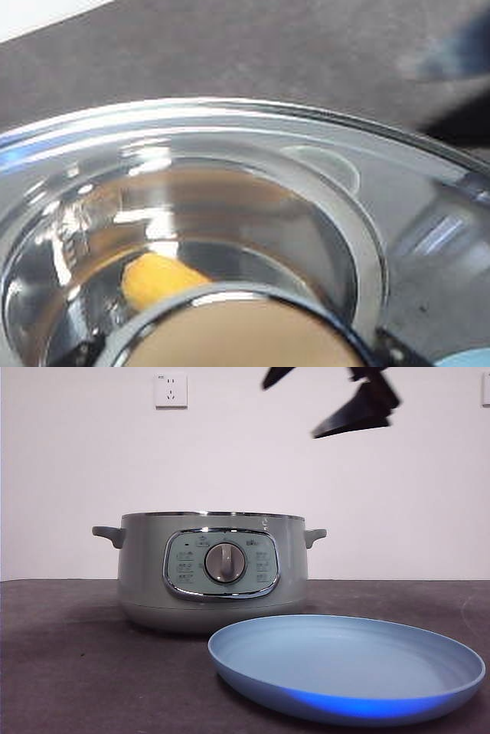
(1) Which one's further back, pixel (466, 242) or pixel (155, 12)?
Solution: pixel (155, 12)
(2) Pick the nearer of pixel (81, 23) and pixel (9, 161).
Solution: pixel (9, 161)
(3) I'm trying to figure out if pixel (485, 347) or pixel (246, 364) is closer to the camera. Which?
Solution: pixel (246, 364)
(4) Camera distance of pixel (378, 46)? A rough figure will do.
Solution: roughly 83 centimeters
(5) Please give distance of pixel (81, 23) from pixel (246, 364). A rough figure will do.
Solution: roughly 81 centimeters
